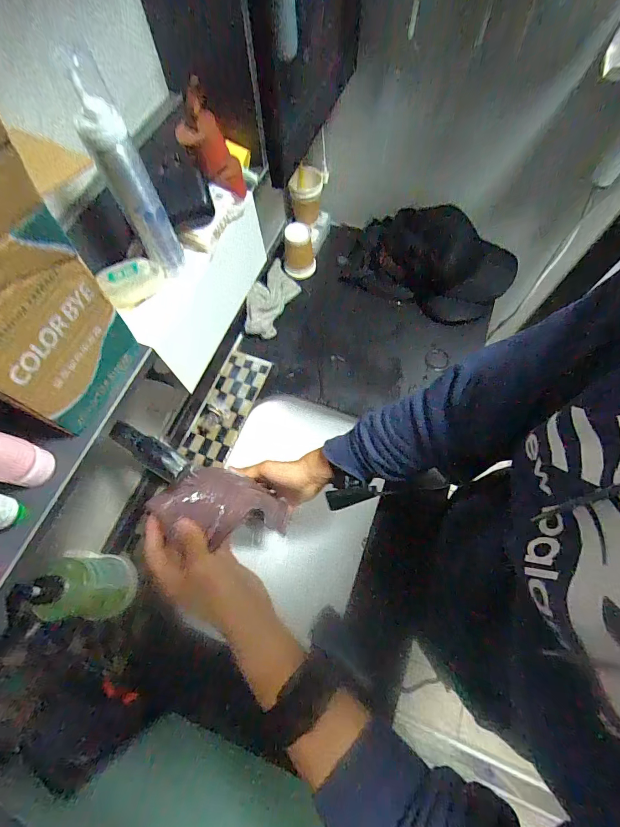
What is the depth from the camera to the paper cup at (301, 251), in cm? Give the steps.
Opposite edges: (299, 222), (298, 281)
True size parallel to the image plane ~ 13.2 cm
Size in pixels = sqrt((299 - 298)**2 + (281 - 222)**2) = 59 px
Focal length ~ 360 px
Depth = focal length * true size / size in pixels = 360 * 13.2 / 59 = 80.5 cm
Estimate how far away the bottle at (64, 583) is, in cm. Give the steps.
Opposite edges: (7, 598), (136, 593)
True size parallel to the image plane ~ 16.6 cm
Size in pixels = sqrt((136 - 7)**2 + (598 - 593)**2) = 129 px
Depth = focal length * true size / size in pixels = 360 * 16.6 / 129 = 46.3 cm
